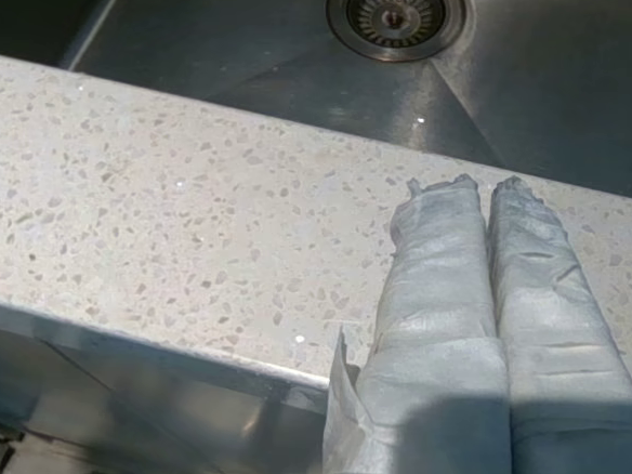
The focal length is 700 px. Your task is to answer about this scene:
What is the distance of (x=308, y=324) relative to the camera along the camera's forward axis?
0.244 meters

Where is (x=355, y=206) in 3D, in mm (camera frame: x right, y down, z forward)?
(16, -12, 264)

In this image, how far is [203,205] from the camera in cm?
27.0

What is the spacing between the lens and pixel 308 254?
25.6 cm

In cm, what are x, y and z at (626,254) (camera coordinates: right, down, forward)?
(11.2, 0.6, 24.0)

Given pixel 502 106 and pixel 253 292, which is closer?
pixel 253 292

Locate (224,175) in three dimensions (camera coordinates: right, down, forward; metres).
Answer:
(-0.034, -0.023, 0.275)

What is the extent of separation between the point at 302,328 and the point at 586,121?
1.319 ft

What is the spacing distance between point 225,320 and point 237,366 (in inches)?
0.66

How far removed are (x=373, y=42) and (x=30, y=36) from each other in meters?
0.270

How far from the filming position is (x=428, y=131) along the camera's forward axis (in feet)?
1.844

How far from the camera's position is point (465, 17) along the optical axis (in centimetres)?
61.9

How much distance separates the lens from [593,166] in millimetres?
529

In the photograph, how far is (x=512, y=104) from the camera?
56.7cm

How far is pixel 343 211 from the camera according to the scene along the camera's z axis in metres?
0.263

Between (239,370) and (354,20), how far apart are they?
18.02 inches

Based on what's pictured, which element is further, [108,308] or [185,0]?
[185,0]

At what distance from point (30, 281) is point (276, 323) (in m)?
0.088

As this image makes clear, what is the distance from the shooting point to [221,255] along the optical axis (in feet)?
0.850

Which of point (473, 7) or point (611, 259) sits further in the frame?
point (473, 7)

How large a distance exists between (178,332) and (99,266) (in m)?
0.040
